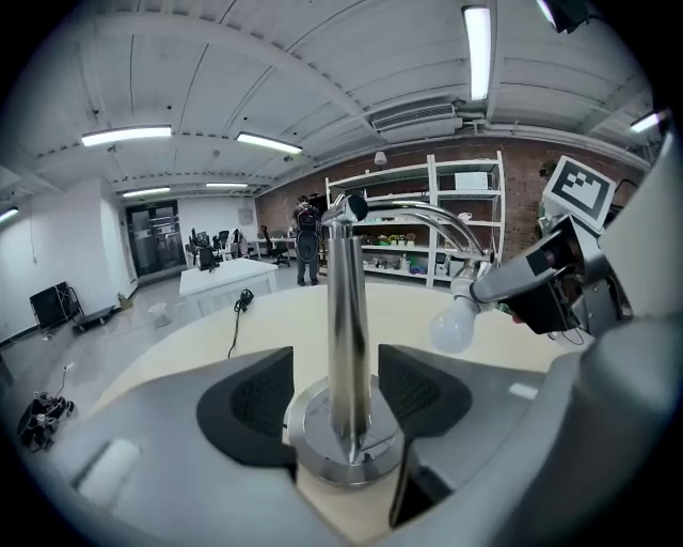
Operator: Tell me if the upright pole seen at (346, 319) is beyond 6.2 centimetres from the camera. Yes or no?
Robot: yes
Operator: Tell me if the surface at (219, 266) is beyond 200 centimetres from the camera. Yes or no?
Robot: no
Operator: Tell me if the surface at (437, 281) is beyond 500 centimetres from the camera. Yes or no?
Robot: no
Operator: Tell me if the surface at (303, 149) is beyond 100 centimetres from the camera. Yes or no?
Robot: yes
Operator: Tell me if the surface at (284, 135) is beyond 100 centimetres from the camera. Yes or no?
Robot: yes
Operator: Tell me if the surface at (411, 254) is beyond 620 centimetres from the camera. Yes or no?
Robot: no
